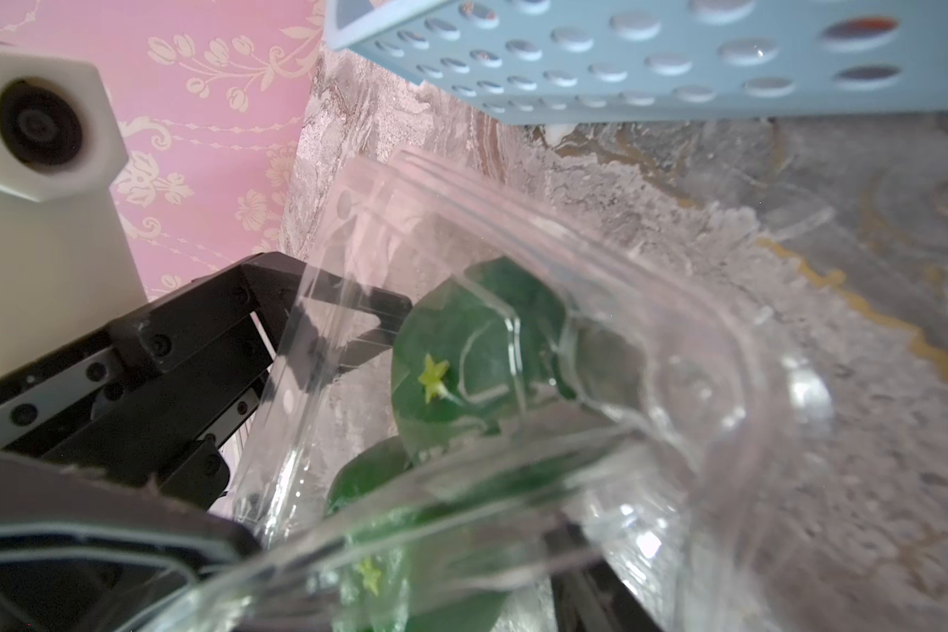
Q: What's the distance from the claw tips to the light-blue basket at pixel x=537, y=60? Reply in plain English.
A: It's 11.9 centimeters.
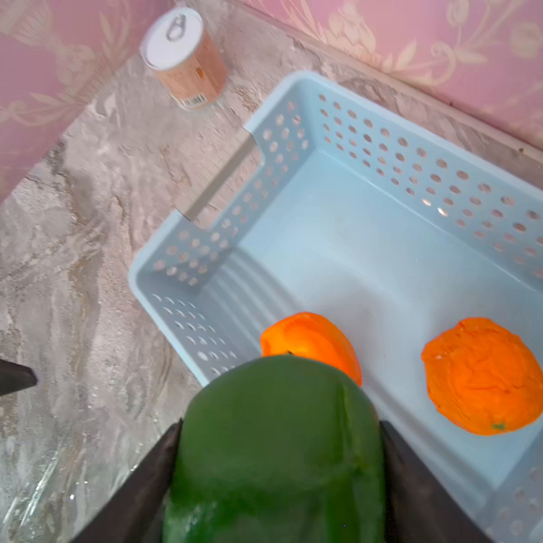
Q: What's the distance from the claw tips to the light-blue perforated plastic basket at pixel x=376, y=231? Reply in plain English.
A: It's 21.6 centimeters.
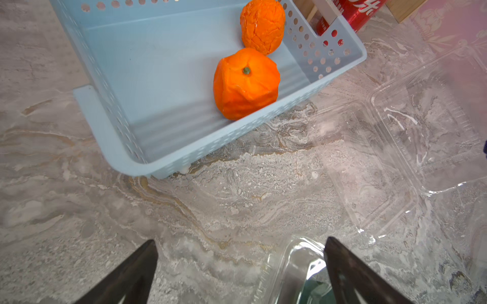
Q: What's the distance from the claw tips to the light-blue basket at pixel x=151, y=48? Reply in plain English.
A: It's 24.3 centimeters.
